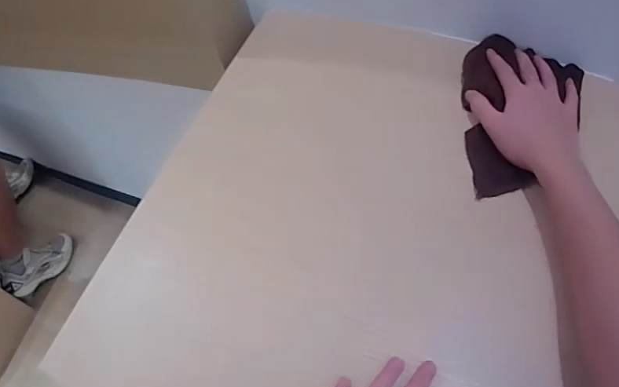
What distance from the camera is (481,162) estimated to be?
0.413 meters

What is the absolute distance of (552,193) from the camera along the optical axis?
34.7 centimetres

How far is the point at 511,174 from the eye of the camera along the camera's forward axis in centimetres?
40.4

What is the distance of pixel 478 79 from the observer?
448mm

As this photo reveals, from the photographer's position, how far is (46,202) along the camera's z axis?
1427mm
